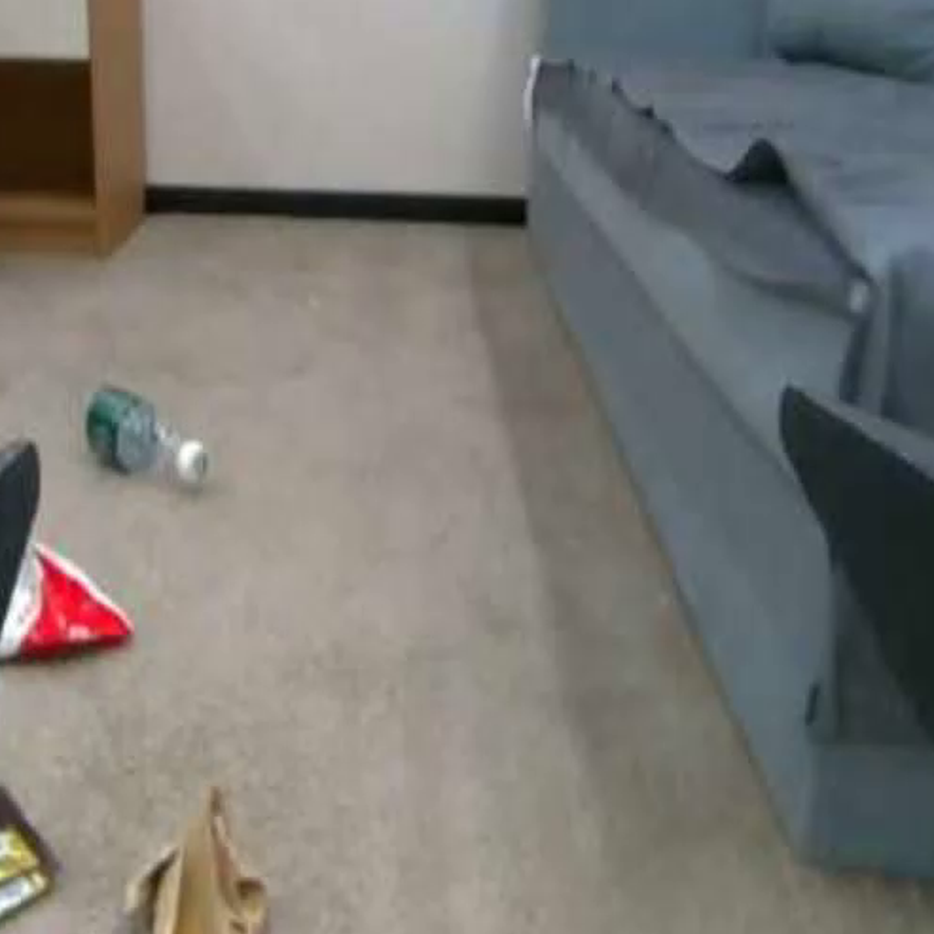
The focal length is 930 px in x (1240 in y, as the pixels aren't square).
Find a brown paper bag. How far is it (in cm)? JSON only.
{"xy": [197, 902], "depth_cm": 48.4}
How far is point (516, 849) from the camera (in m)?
0.59
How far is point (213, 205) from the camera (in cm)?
202.0
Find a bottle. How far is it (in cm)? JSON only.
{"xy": [127, 434], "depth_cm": 99.0}
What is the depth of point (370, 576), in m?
0.85
